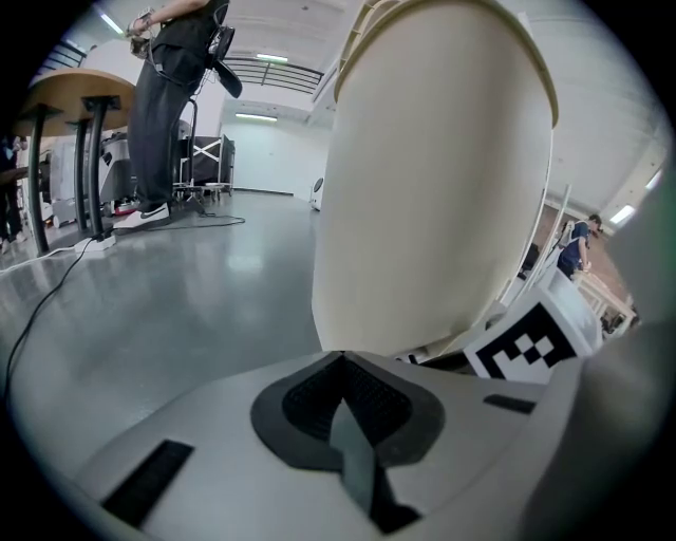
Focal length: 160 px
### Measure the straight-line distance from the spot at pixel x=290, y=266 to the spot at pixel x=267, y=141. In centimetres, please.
462 centimetres

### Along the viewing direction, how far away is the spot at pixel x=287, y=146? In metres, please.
3.40 metres

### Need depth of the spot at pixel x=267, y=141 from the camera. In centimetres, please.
319 centimetres

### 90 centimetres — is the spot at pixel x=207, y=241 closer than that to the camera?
yep

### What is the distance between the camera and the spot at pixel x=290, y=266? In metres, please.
0.44 metres

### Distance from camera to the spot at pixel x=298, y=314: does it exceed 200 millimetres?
yep

